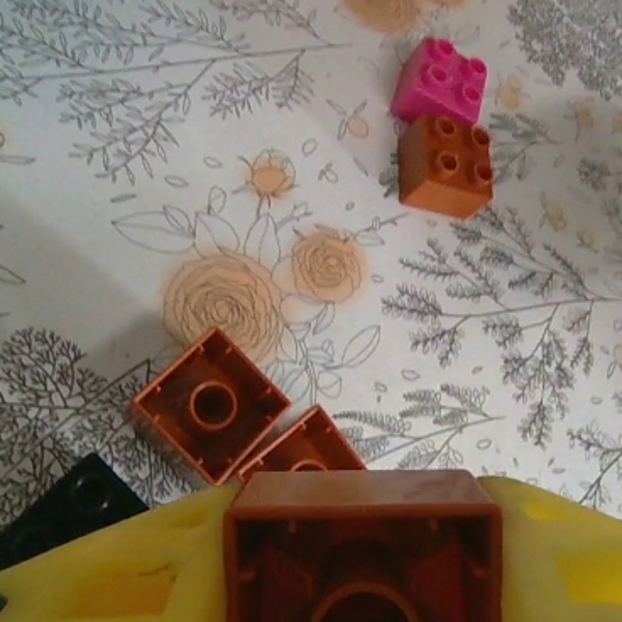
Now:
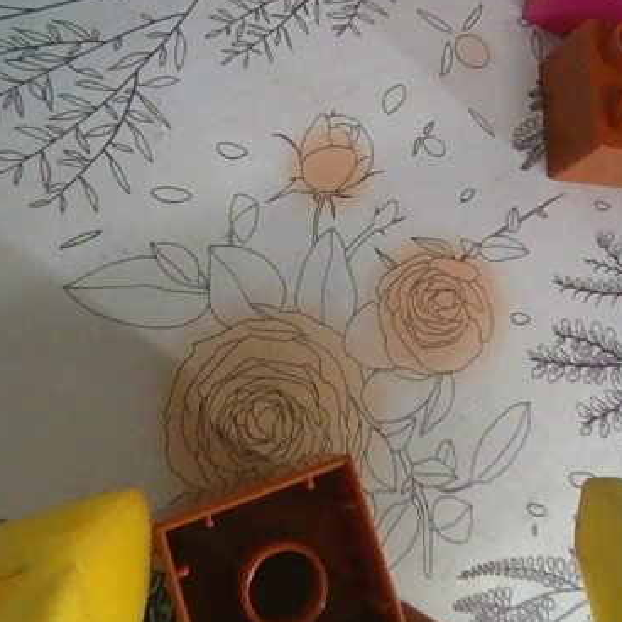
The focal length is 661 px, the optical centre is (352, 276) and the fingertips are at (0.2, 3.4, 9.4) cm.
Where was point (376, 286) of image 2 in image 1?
[291, 248]
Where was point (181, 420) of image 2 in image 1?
[173, 303]
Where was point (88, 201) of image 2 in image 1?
[128, 178]
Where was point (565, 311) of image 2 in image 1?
[405, 279]
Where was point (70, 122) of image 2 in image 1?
[121, 134]
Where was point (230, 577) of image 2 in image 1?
[183, 395]
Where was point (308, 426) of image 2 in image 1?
[247, 318]
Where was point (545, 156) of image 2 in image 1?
[397, 190]
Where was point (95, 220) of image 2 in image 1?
[132, 189]
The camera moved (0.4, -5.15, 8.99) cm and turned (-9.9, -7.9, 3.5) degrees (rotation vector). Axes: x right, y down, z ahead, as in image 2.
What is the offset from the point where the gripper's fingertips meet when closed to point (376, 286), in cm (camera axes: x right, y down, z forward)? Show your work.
Same point in image 1: (291, 248)
Lens distortion: small
With the camera's turn undone = (291, 248) rotated by (9.9, 7.9, -3.5) degrees = (377, 133)
Disparity in y = 133 - 286 = -153 px
Pixels from centre = 133 - 276 = -143 px
Depth = (focal length × move down - pixels from centre × move ahead) / disparity = (661 × (-5.15) - (-143) × 8.99) / (-153) = (-3404.15 - (-1285.57)) / (-153) = -2118.58 / (-153) = 13.8 cm
Right of the camera = (x - centre x) × depth / focal length = (376 - 352) × 13.8 / 661 = 0.5 cm
Down from the camera = (y - centre y) × depth / focal length = (286 - 276) × 13.8 / 661 = 0.2 cm
From the fingertips = (right, down, depth) - fingertips = (0.5, 0.2, 13.8) - (0.2, 3.4, 9.4) = (0.3, -3.2, 4.4) cm
Would the fingertips close on that exact spot? no
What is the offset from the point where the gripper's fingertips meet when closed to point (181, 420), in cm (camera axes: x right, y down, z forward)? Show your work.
Same point in image 1: (173, 303)
Lens distortion: small
With the camera's turn undone = (173, 303) rotated by (9.9, 7.9, -3.5) degrees = (266, 197)
Disparity in y = 197 - 420 = -223 px
Pixels from centre = 197 - 276 = -79 px
Depth = (focal length × move down - pixels from centre × move ahead) / disparity = (661 × (-5.15) - (-79) × 8.99) / (-223) = (-3404.15 - (-710.21)) / (-223) = -2693.94 / (-223) = 12.1 cm
Right of the camera = (x - centre x) × depth / focal length = (181 - 352) × 12.1 / 661 = -3.1 cm
Down from the camera = (y - centre y) × depth / focal length = (420 - 276) × 12.1 / 661 = 2.6 cm
From the fingertips = (right, down, depth) - fingertips = (-3.1, 2.6, 12.1) - (0.2, 3.4, 9.4) = (-3.3, -0.8, 2.7) cm
Would the fingertips close on that exact spot? no
